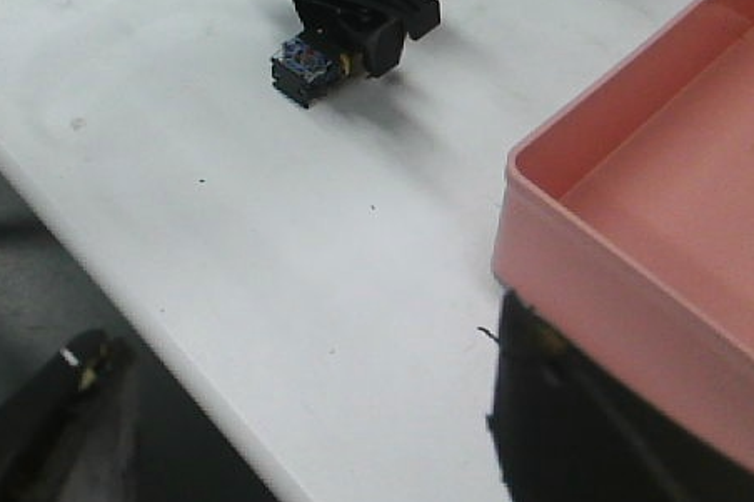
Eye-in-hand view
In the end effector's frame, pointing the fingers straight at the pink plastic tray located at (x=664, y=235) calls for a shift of 8.2 in right and 5.5 in down.
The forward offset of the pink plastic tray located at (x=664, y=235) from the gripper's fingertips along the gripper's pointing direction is 13.2 in.
